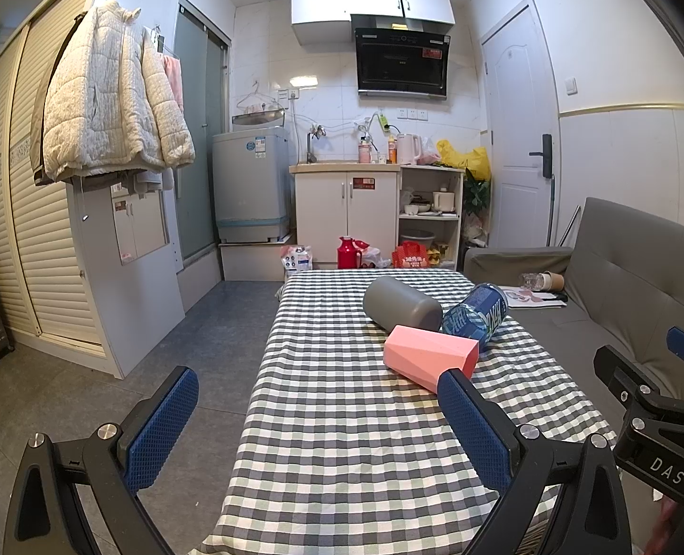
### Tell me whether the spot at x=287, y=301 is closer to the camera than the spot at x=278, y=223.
yes

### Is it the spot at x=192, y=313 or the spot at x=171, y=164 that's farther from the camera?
Given the spot at x=192, y=313 and the spot at x=171, y=164, the farther one from the lens is the spot at x=192, y=313.

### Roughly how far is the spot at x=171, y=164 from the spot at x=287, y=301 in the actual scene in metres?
A straight line from the spot at x=171, y=164 to the spot at x=287, y=301 would be 0.87 metres long.

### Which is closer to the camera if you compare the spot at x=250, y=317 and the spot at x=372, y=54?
Of the spot at x=250, y=317 and the spot at x=372, y=54, the lower depth value goes to the spot at x=250, y=317.

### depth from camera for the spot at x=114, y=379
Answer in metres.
Measured from the camera, the spot at x=114, y=379 is 0.92 metres away.

